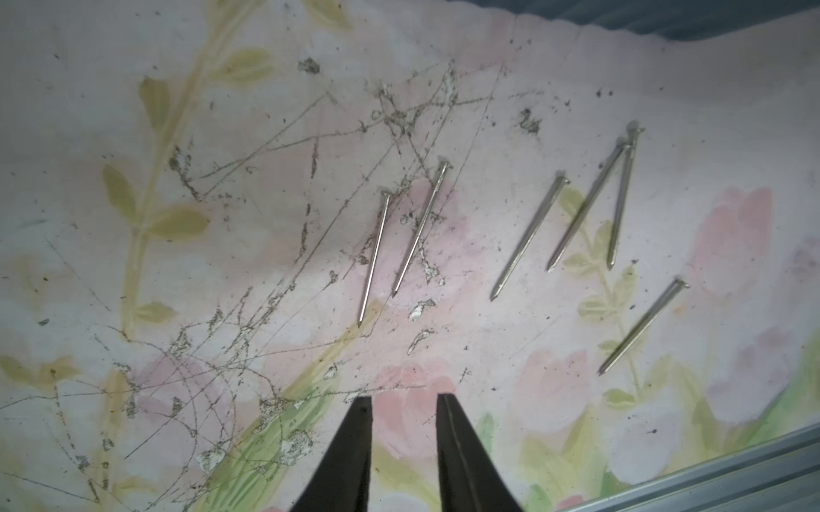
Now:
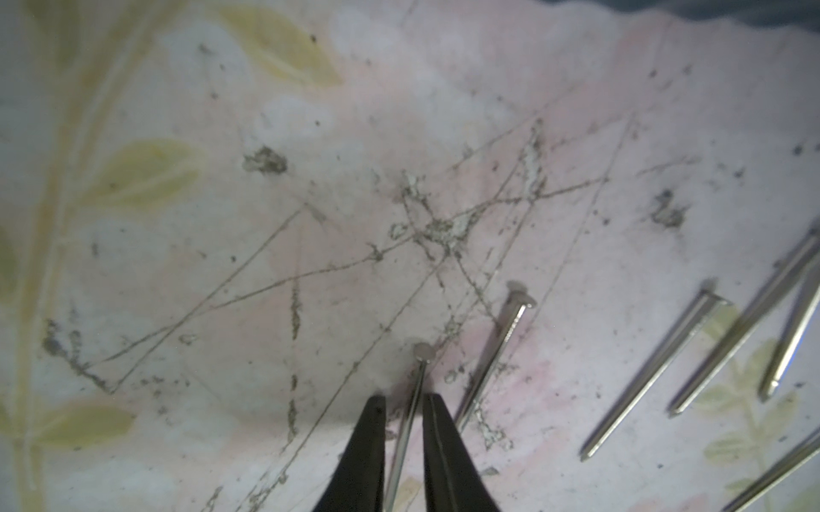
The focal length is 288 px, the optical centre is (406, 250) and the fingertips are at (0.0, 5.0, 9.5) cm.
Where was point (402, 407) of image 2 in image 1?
[373, 238]
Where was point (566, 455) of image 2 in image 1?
[481, 297]
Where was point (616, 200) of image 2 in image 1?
[498, 111]
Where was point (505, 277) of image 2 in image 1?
[437, 152]
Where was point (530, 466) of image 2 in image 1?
[457, 302]
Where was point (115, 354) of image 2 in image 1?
[207, 174]
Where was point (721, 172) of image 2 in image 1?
[556, 101]
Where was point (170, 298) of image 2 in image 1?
[245, 141]
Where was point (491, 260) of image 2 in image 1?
[428, 140]
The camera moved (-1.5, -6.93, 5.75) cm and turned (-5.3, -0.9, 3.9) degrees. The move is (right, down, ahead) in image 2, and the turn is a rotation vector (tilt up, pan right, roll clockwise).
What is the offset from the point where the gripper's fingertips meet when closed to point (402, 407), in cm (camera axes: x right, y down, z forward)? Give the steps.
Match in image 1: (373, 238)
Lens distortion: small
Corrected for the turn = (373, 238) rotated by (5.3, 0.9, -3.9) degrees = (376, 213)
Disparity in y = 213 − 407 = -194 px
Pixels from centre = 213 − 250 = -37 px
Depth = (focal length × move down − pixels from centre × move ahead) ÷ disparity = (288 × (-6.93) − (-37) × 5.75) ÷ (-194) = (-1995.84 − (-212.75)) ÷ (-194) = -1783.09 ÷ (-194) = 9.2 cm
Right of the camera ≈ -0.1 cm
Down from the camera ≈ 4.7 cm
From the fingertips = (right, down, depth) − fingertips = (-0.1, 4.7, 9.2) − (0.0, 5.0, 9.5) = (-0.1, -0.3, -0.3) cm
Between the fingers? yes
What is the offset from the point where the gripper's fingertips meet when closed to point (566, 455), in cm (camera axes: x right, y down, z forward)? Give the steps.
Match in image 1: (481, 297)
Lens distortion: small
Corrected for the turn = (481, 297) rotated by (5.3, 0.9, -3.9) degrees = (487, 265)
Disparity in y = 265 − 455 = -190 px
Pixels from centre = 265 − 250 = 15 px
Depth = (focal length × move down − pixels from centre × move ahead) ÷ disparity = (288 × (-6.93) − 15 × 5.75) ÷ (-190) = (-1995.84 − 86.25) ÷ (-190) = -2082.09 ÷ (-190) = 11.0 cm
Right of the camera ≈ 6.1 cm
Down from the camera ≈ 7.4 cm
From the fingertips = (right, down, depth) − fingertips = (6.1, 7.4, 11.0) − (0.0, 5.0, 9.5) = (6.1, 2.4, 1.5) cm
Between the fingers? no
